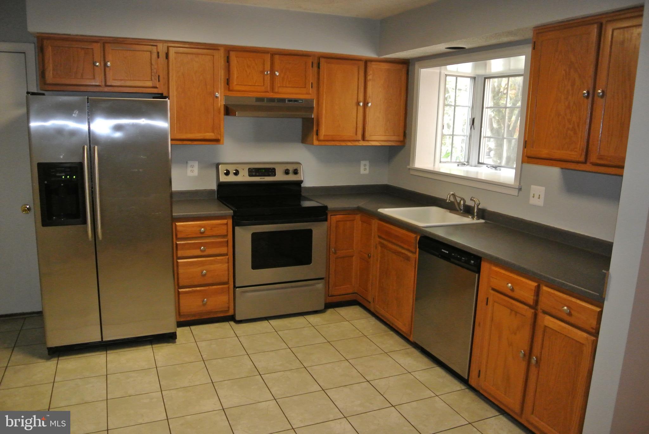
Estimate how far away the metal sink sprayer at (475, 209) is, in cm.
357.5
